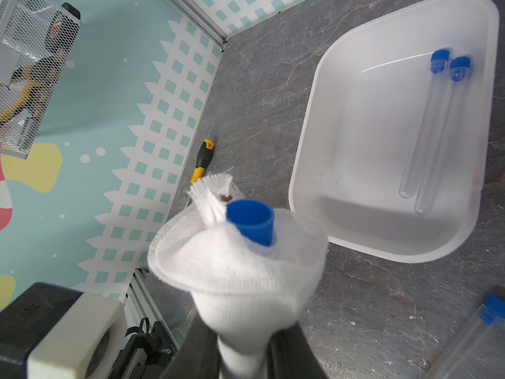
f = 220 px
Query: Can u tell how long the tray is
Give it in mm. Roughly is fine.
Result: 247 millimetres.
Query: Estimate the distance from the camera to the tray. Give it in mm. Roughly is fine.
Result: The tray sits about 310 millimetres away.
